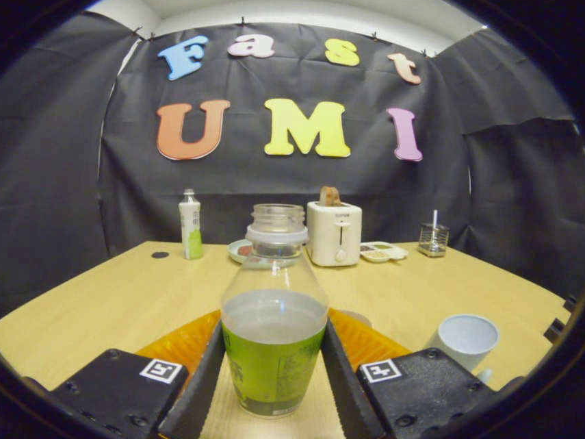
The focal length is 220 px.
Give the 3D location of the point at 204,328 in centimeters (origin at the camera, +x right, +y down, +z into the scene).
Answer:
(-5.0, 7.3, 10.6)

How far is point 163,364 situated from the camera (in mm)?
58

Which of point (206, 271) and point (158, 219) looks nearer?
point (206, 271)

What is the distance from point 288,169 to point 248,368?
76.0 centimetres

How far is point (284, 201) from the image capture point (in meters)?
0.789

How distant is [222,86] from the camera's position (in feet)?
2.376

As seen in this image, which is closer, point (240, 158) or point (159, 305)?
point (159, 305)

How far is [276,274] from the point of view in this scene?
104 millimetres

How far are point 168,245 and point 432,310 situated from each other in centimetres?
72.8

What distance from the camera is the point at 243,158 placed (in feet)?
2.483

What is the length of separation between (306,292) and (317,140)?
2.654 feet

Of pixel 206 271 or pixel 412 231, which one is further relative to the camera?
pixel 412 231

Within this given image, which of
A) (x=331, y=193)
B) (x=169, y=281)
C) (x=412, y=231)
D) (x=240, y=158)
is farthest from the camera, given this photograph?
(x=412, y=231)

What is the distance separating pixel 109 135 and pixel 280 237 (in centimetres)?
95.3

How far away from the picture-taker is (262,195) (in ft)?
2.536

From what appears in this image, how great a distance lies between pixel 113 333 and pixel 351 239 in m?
0.527

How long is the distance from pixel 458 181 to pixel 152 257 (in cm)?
136.6

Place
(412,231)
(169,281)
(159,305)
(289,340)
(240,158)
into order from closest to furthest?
(289,340)
(159,305)
(169,281)
(240,158)
(412,231)

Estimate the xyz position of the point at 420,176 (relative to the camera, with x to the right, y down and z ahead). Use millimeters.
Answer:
(595, -230, 878)

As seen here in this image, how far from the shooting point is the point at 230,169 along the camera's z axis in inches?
29.47

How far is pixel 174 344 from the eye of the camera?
83mm

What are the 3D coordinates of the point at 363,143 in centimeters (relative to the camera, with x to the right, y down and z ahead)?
(29.7, -35.8, 82.7)
